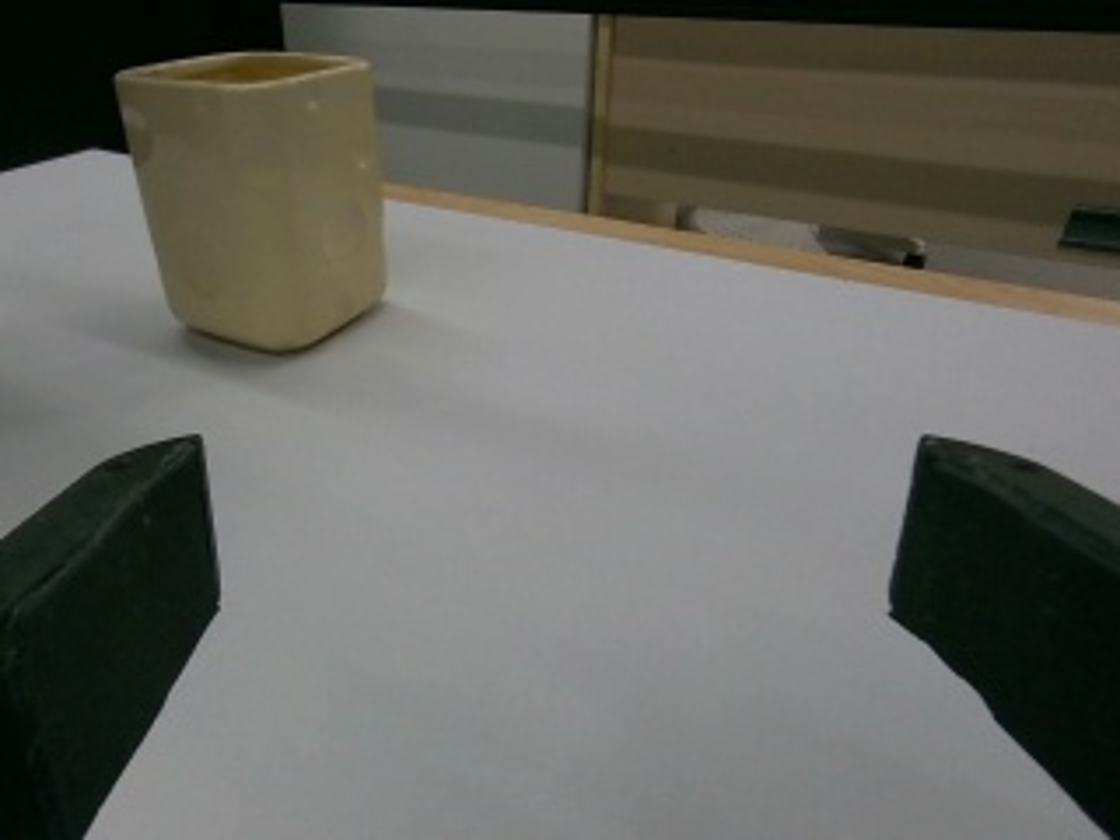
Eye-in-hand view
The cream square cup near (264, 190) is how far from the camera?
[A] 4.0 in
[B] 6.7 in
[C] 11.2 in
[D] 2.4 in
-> C
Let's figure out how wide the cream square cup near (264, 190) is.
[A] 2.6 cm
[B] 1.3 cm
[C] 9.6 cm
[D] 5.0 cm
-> C
